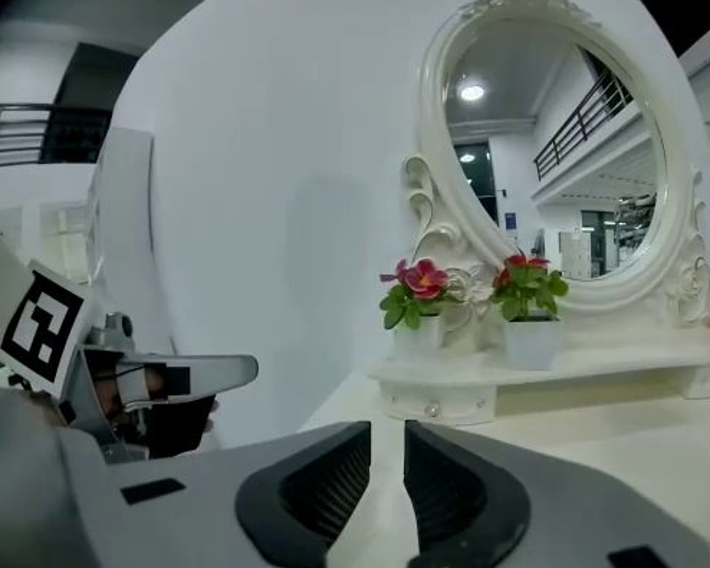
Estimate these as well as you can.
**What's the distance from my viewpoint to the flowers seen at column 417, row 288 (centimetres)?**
26.3

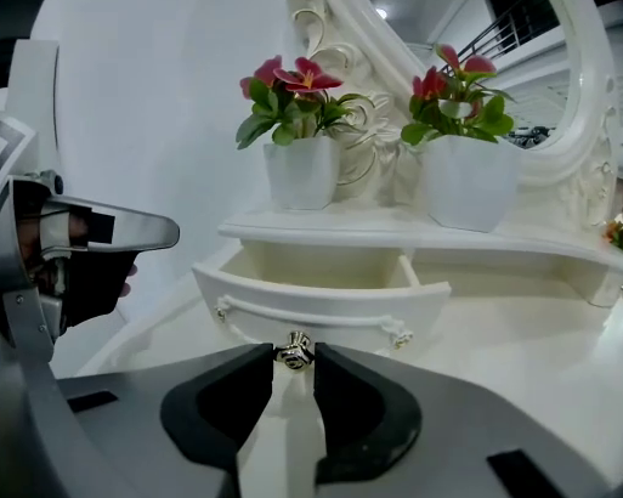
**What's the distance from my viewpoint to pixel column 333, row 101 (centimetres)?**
14.1

